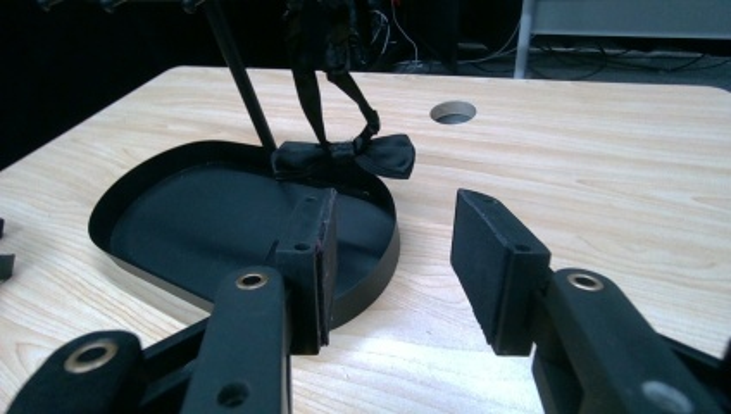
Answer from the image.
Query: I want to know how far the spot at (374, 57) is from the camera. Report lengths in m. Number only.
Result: 1.80
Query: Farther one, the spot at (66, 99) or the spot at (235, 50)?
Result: spot at (66, 99)
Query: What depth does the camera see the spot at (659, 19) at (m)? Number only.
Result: 1.23
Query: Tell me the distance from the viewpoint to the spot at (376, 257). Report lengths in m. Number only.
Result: 0.28
